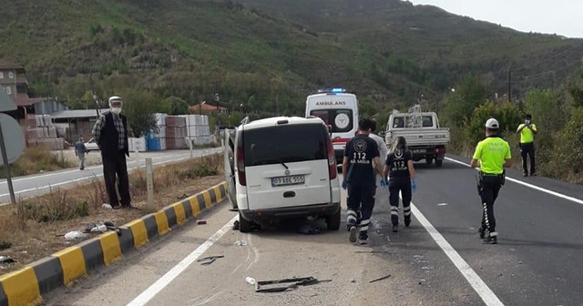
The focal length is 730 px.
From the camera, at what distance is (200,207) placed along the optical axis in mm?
15602

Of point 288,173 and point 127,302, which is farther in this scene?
point 288,173

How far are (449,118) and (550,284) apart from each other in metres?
37.5

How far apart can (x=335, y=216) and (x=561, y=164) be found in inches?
447

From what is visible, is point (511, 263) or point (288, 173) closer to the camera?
point (511, 263)

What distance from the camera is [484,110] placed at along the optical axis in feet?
115

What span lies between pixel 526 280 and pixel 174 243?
218 inches

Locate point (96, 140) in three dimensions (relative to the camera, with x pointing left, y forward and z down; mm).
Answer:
(3415, 12703, -215)

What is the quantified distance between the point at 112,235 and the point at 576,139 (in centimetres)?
1471

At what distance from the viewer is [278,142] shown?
38.3ft

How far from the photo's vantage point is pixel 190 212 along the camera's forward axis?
572 inches

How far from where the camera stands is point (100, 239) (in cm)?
950

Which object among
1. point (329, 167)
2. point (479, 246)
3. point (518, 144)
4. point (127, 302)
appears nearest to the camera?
point (127, 302)

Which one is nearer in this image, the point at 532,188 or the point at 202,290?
the point at 202,290

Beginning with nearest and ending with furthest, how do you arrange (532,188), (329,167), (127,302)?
1. (127,302)
2. (329,167)
3. (532,188)

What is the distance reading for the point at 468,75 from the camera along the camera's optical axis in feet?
145

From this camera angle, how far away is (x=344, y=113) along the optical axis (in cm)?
2747

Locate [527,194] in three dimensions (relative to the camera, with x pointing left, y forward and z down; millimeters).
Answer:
(-5351, 16453, 938)

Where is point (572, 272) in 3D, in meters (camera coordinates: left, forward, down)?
(-3.09, 8.00, 1.32)

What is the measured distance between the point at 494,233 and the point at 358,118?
18008 millimetres

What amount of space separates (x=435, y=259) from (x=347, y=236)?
242 centimetres

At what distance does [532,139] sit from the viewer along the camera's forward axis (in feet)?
69.0

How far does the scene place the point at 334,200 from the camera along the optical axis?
1158 centimetres
